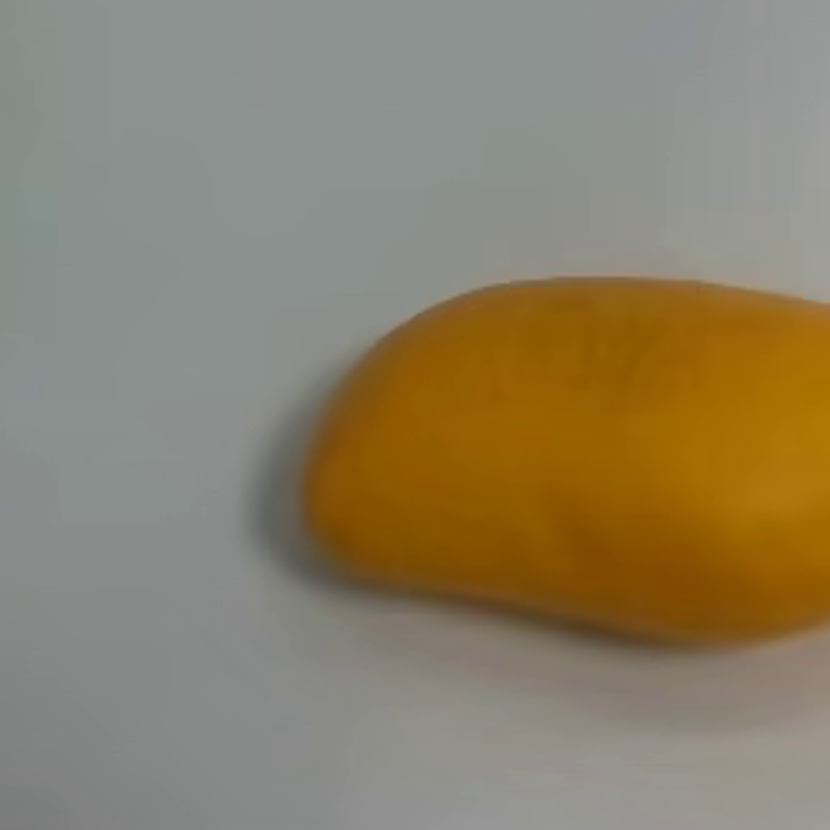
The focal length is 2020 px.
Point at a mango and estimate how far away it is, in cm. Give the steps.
Location: (645, 458)
Edges: (619, 636), (678, 281)
Apparent size = √((678 - 619)² + (636 - 281)²) = 360 px
True size ≈ 6.4 cm
Depth = focal length · true size / apparent size = 2020 · 6.4 / 360 = 35.9 cm
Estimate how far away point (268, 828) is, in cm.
36.5
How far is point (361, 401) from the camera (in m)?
0.362
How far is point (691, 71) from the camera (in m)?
0.455
